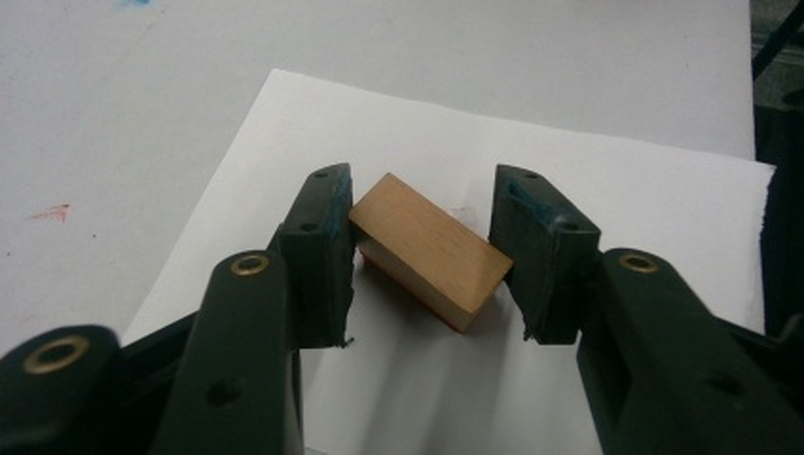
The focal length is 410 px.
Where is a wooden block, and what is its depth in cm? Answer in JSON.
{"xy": [429, 249], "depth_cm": 8.5}
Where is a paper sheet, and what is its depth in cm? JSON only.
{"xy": [607, 198], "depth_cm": 11.7}
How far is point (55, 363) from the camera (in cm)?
5.4
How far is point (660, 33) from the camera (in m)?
0.143
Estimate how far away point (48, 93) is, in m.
0.143
